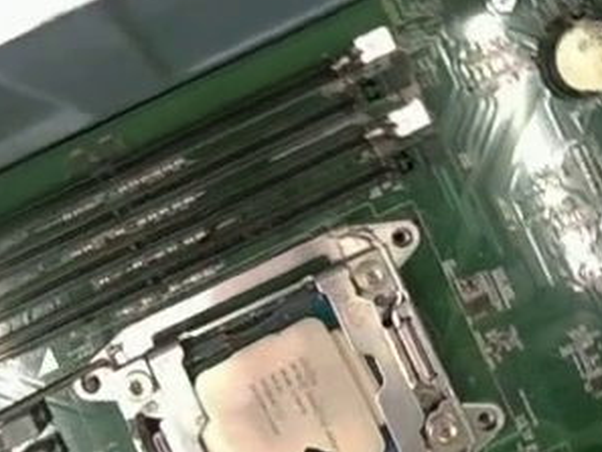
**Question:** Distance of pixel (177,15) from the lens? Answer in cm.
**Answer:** 14.2 cm

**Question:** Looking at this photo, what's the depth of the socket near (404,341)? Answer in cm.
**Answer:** 22.1 cm

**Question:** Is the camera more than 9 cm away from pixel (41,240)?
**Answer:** Yep

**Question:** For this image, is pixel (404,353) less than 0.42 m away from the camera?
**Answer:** Yep

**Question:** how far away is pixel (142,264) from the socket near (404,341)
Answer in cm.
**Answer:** 7.4 cm

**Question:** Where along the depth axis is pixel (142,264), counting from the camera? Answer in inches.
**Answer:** 8.6 in

